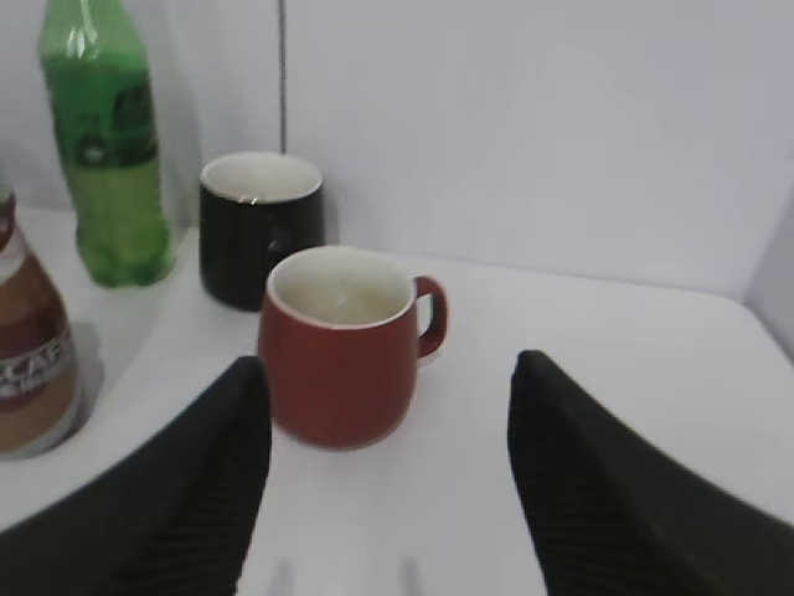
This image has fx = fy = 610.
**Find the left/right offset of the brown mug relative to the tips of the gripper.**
Left 2.3 cm.

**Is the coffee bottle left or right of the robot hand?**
Left.

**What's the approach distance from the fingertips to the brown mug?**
16.2 cm.

